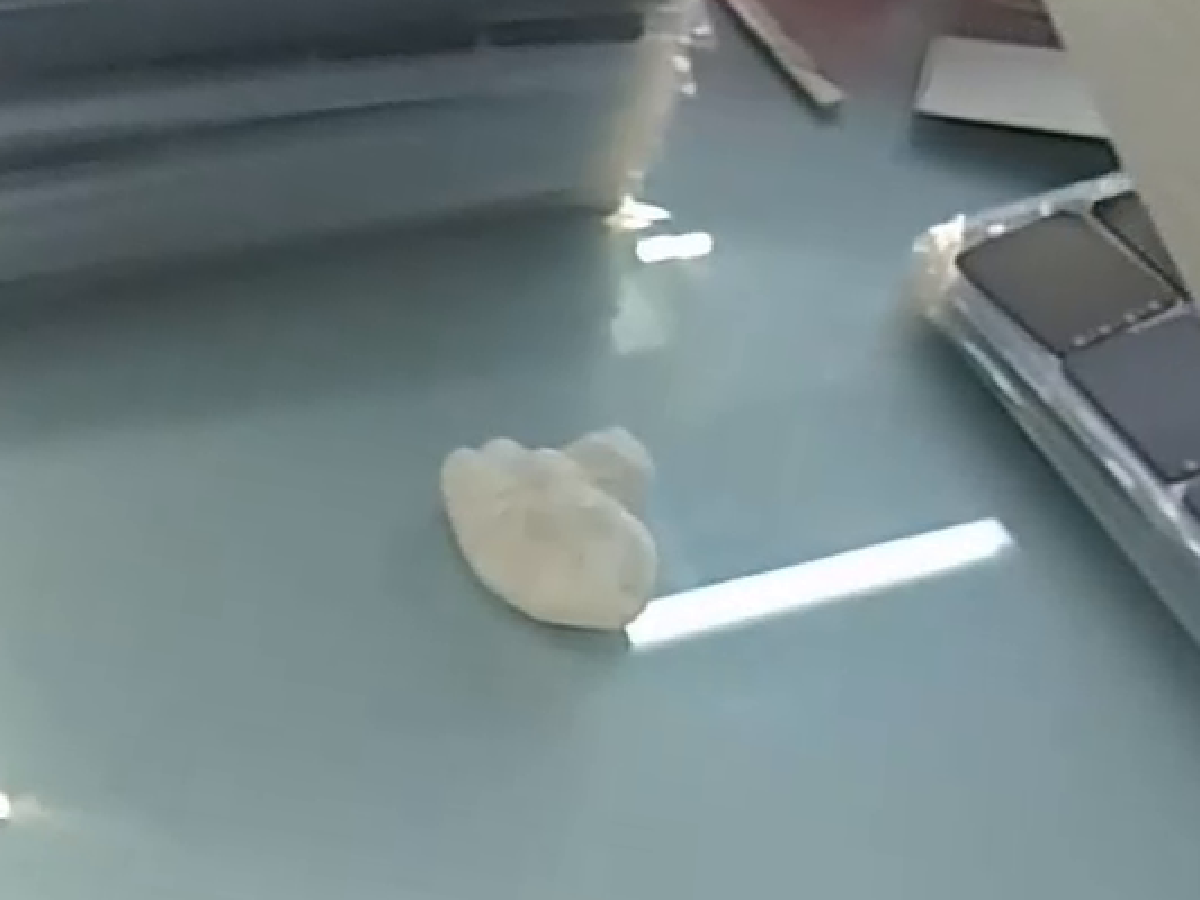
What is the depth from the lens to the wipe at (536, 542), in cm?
43.7
